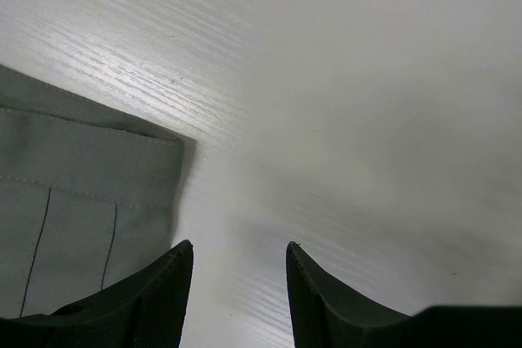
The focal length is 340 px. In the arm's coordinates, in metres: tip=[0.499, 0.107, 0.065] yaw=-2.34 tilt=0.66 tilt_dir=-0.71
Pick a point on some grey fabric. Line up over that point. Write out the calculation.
Grey fabric: pixel (75, 177)
Going straight down, the gripper lands at: (246, 220)
Error right in the image ~ -0.096 m
Error up in the image ~ 0.025 m
Image right, in the arm's axes = (cos(yaw), sin(yaw)) = (cos(-2.34), sin(-2.34)) = (-0.696, -0.718)
Image up, in the arm's axes = (-sin(yaw), cos(yaw)) = (0.718, -0.696)
Move = error right * image right + error up * image up = -0.096 * (-0.696, -0.718) + 0.025 * (0.718, -0.696) = (0.085, 0.052) m
Goal = tip + move = (0.499, 0.107) + (0.085, 0.052) = (0.584, 0.159) m
Distance to move = sqrt(0.085**2 + 0.052**2) = 0.100 m
Lined up before moving (within 0.02 m)? 0.100 >= 0.02, so no
